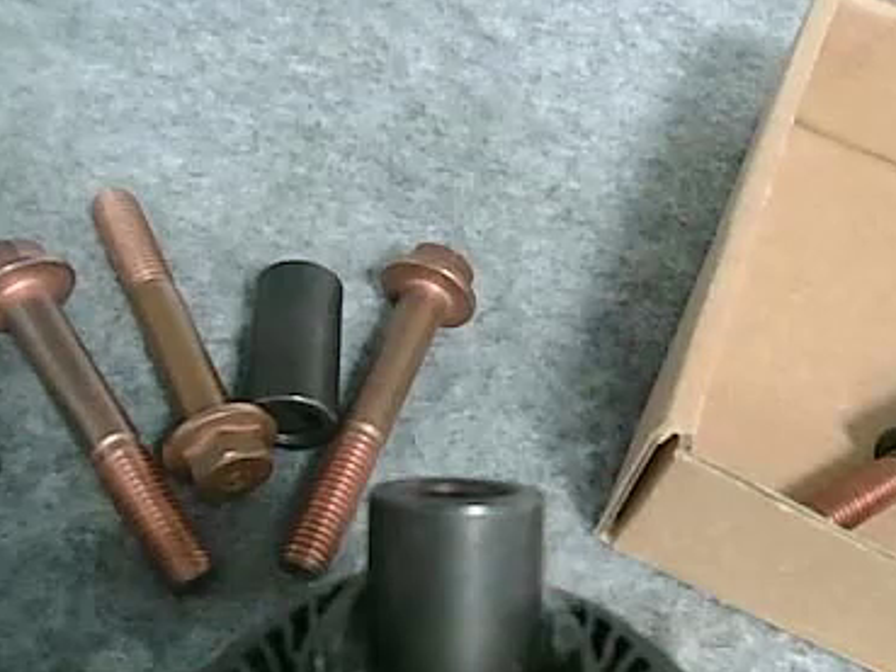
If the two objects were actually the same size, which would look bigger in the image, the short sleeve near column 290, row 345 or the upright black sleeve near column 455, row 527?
The upright black sleeve

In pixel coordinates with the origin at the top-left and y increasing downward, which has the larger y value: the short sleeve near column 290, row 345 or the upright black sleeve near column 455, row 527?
The upright black sleeve

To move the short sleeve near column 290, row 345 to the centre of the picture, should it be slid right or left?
Right

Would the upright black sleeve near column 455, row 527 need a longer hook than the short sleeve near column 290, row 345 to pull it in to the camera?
No

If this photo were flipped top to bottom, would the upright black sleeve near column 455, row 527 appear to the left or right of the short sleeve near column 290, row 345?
Right

